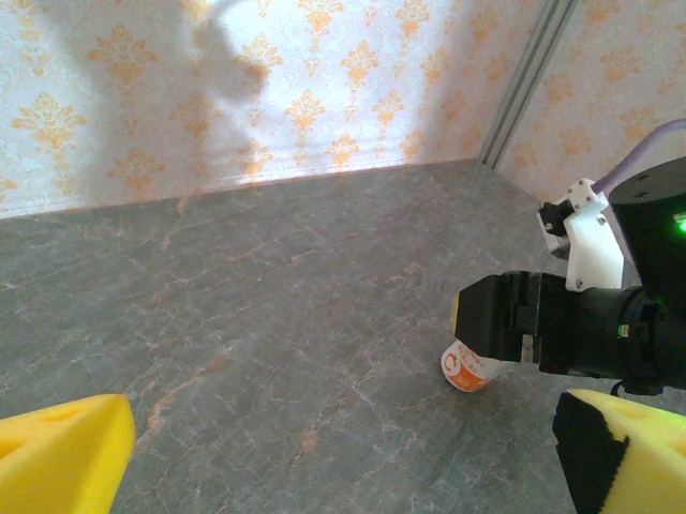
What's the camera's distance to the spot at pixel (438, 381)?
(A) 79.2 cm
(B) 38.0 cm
B
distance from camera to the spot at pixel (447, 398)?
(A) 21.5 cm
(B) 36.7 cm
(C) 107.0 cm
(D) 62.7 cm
B
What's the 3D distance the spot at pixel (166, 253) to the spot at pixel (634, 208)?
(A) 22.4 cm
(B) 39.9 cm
B
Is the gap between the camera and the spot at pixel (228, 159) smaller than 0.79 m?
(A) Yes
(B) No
A
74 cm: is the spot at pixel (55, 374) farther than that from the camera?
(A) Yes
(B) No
B
